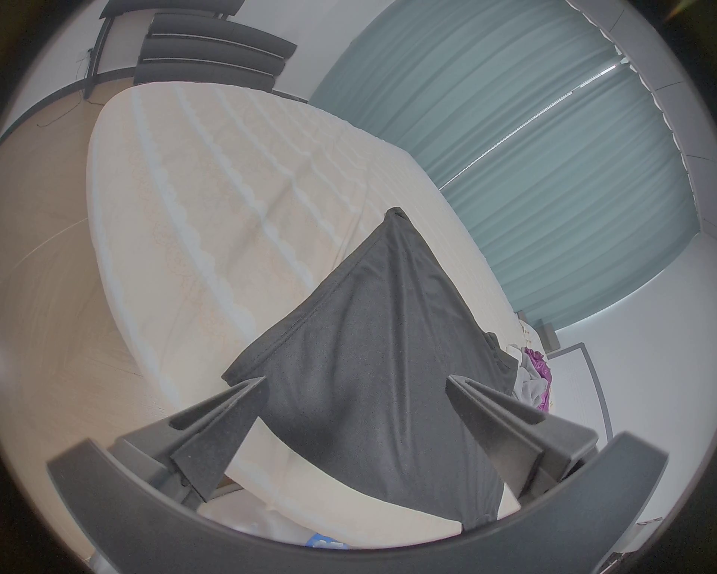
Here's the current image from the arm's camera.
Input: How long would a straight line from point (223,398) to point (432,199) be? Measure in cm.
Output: I'd say 94.6 cm.
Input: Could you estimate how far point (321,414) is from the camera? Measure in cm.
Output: Depth: 13.6 cm.
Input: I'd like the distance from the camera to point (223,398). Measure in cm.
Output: Approximately 6.3 cm.
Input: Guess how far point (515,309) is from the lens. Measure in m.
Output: Its depth is about 1.482 m.
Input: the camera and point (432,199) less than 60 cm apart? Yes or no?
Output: no
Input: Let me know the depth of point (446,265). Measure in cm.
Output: That's 48.7 cm.
